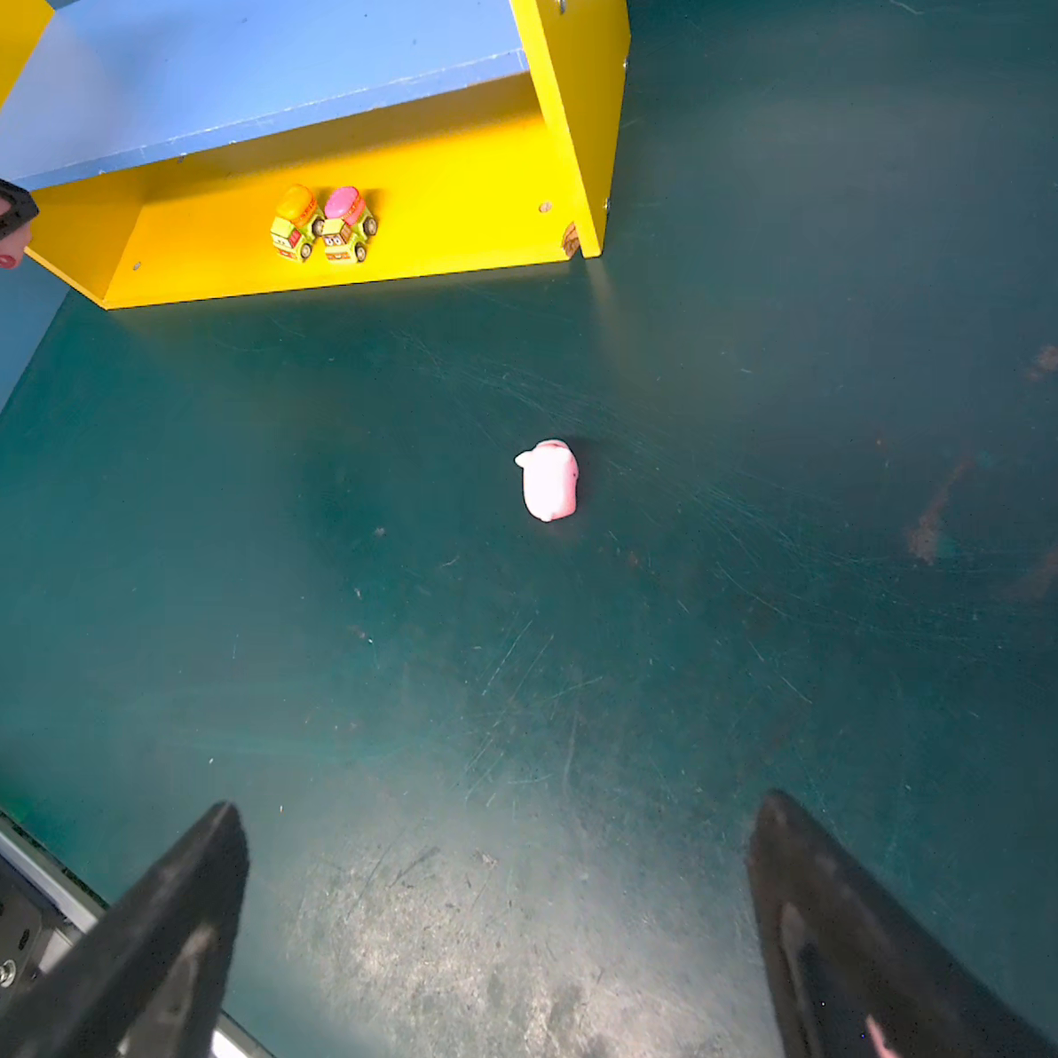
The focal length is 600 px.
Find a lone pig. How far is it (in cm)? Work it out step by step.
Location: (547, 480)
Opposite edges: (542, 442), (559, 519)
Size in the image = sqrt((559 - 542)^2 + (519 - 442)^2) = 79 px
Real size: about 4.2 cm
Depth = focal length * real size / size in the image = 600 * 4.2 / 79 = 31.9 cm
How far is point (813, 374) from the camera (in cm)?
32.8
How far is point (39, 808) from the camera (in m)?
0.417
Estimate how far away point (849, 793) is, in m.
0.261
